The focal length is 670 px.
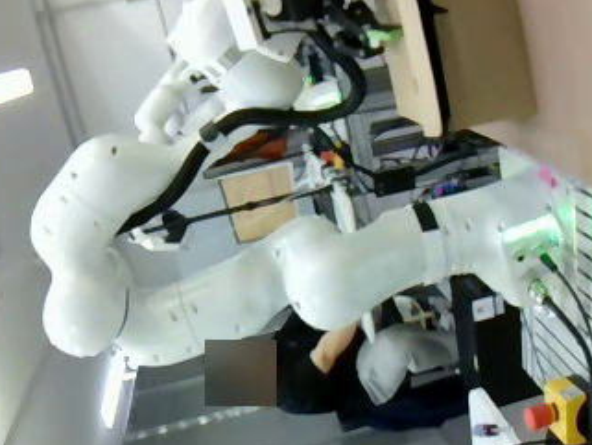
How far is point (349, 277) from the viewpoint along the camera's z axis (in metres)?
0.856

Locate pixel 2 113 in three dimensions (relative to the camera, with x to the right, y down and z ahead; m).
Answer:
(-1.811, -0.723, 3.906)

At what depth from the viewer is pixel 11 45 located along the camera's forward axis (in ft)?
14.226

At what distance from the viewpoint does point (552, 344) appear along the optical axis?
0.993 m

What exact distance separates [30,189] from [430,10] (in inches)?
155.64

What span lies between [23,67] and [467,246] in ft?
14.283

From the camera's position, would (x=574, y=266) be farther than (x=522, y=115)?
Yes

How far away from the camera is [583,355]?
2.759ft

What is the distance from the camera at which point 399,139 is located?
294.1 centimetres

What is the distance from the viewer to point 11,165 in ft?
12.730

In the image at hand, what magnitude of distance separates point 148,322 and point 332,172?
6.065ft

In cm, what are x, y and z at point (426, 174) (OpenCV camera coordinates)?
(50.2, -19.1, 256.1)

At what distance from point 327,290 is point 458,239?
0.644 feet

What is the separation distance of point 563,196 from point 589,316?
16.8 centimetres

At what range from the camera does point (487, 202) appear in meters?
0.908

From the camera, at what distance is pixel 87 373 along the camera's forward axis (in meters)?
4.166

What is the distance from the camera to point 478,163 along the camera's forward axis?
2.499 metres

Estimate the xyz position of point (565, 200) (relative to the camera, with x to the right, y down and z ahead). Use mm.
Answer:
(360, -37, 855)

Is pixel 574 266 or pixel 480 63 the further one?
pixel 574 266

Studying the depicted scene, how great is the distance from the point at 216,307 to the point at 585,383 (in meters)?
0.536
